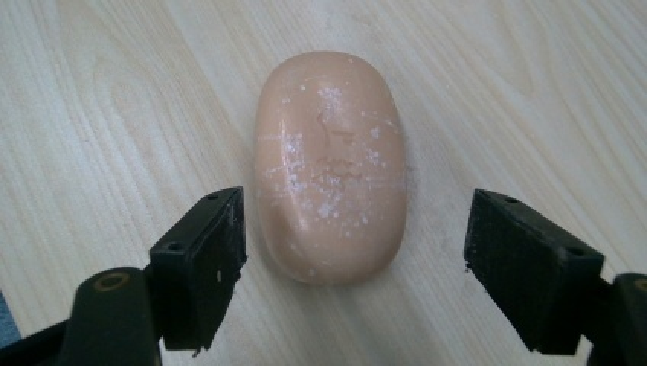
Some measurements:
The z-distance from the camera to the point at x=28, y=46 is 14 centimeters.
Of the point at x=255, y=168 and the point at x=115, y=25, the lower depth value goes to the point at x=255, y=168.
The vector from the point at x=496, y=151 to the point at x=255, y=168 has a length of 11 centimeters.
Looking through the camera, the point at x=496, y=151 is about 15 centimeters away.
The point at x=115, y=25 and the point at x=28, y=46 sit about 4 centimeters from each other.
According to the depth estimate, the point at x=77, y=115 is 14 centimeters from the camera.
